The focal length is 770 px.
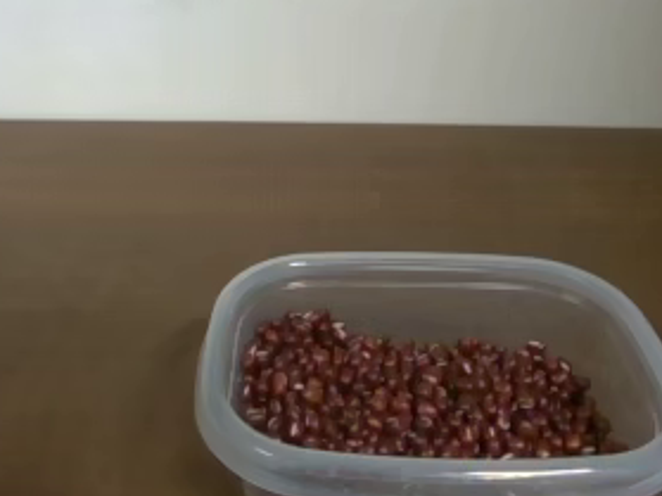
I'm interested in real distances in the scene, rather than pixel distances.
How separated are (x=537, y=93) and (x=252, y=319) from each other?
40.3cm

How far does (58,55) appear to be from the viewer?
592 mm

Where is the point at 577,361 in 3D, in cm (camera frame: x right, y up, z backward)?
(9.9, -4.5, -31.5)

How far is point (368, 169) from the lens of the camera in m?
0.559

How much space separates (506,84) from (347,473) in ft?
1.501

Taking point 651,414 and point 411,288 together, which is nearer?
point 651,414

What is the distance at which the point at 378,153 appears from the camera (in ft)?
1.915

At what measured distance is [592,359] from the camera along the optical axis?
308 mm

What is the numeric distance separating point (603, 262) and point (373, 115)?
0.779 ft

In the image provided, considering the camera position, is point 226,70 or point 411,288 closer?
point 411,288

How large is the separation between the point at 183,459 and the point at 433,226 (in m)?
0.234

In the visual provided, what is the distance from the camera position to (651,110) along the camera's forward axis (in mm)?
631

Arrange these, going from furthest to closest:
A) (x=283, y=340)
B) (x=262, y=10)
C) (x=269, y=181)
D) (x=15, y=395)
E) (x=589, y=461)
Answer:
(x=262, y=10)
(x=269, y=181)
(x=15, y=395)
(x=283, y=340)
(x=589, y=461)

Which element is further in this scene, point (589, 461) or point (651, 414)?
point (651, 414)

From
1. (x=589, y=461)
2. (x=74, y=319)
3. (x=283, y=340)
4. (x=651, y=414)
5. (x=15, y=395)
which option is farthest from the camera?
(x=74, y=319)

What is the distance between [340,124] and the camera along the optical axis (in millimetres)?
626

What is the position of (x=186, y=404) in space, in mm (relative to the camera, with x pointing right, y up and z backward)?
(-66, -71, -350)

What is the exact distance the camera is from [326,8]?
0.578 metres

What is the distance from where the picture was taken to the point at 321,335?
1.010 feet

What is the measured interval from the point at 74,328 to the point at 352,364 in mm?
168

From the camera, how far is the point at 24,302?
0.410 metres

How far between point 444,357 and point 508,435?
0.046 meters

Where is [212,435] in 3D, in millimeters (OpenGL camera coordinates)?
(-37, -58, -239)
